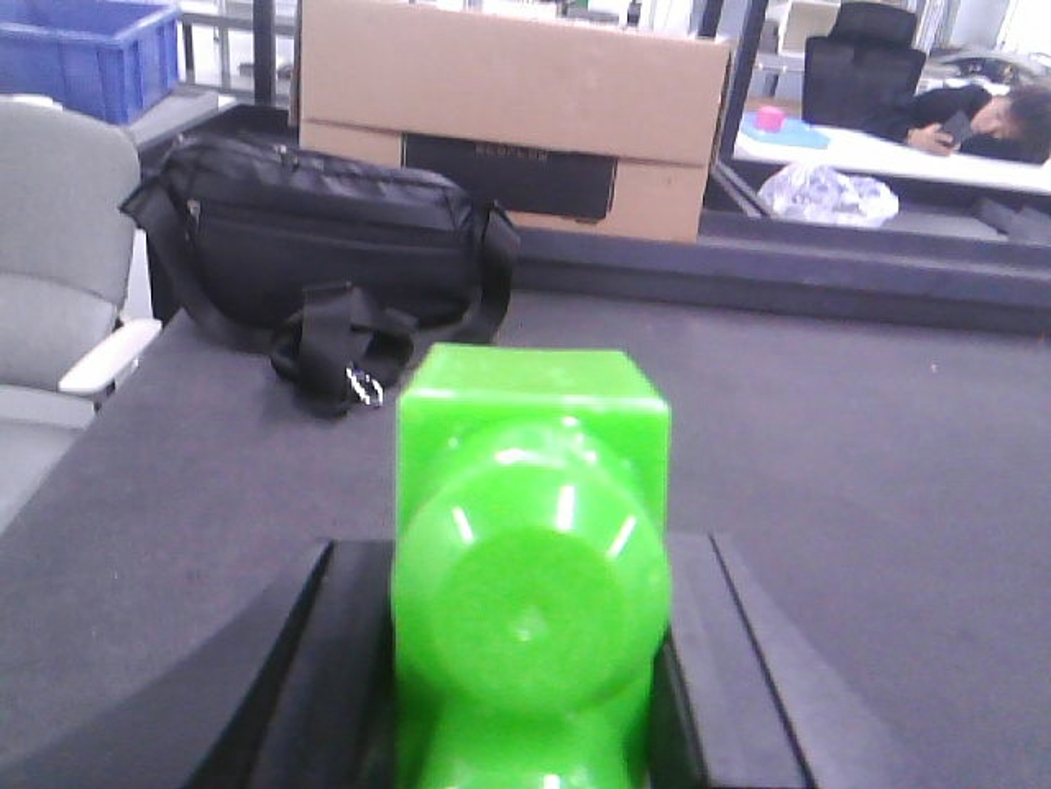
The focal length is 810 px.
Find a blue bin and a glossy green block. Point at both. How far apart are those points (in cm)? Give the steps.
Blue bin: at (82, 56), depth ≈ 131.7 cm
Glossy green block: at (529, 477), depth ≈ 7.9 cm
Offset in the image plane ≈ 84.9 cm
Depth offset = 131.7 - 7.9 = 123.8 cm
Total distance = √(offset in the image plane² + depth offset²) = √(84.9² + 123.8²) = 150.1 cm
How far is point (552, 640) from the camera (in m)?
0.078
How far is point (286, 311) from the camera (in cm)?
76.1
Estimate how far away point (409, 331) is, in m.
0.705
